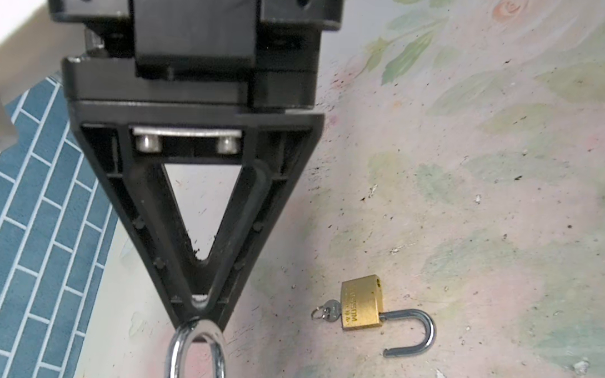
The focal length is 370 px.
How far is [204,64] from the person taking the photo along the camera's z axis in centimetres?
8.6

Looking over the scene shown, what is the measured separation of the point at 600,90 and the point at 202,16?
27.7cm

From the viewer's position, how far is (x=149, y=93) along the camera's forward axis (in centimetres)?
8.9

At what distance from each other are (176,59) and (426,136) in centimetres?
28.2

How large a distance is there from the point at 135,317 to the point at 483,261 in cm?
40.8

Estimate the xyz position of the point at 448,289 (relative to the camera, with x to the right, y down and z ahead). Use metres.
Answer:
(0.091, 0.063, 0.260)

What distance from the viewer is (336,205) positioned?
13.95 inches

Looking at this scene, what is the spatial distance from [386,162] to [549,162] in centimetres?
10.9

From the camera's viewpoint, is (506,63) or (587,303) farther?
(506,63)

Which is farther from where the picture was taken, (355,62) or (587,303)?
(355,62)

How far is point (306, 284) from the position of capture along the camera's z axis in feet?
1.068

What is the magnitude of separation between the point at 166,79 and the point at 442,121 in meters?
0.283

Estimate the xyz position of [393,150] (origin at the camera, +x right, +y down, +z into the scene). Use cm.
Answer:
(7.1, -2.5, 35.1)

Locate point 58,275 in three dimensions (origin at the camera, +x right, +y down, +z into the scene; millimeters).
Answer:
(-408, 129, 546)

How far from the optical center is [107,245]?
25.44 inches

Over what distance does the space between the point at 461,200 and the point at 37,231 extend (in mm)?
599

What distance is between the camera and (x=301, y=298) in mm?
320

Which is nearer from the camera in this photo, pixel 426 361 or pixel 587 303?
pixel 587 303

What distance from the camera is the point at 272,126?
0.099 m

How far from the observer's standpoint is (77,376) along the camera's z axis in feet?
1.556

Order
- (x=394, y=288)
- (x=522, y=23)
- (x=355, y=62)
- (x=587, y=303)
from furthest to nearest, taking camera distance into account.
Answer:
1. (x=355, y=62)
2. (x=522, y=23)
3. (x=394, y=288)
4. (x=587, y=303)

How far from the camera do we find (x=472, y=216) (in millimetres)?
280

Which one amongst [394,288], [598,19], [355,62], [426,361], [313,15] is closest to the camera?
[313,15]
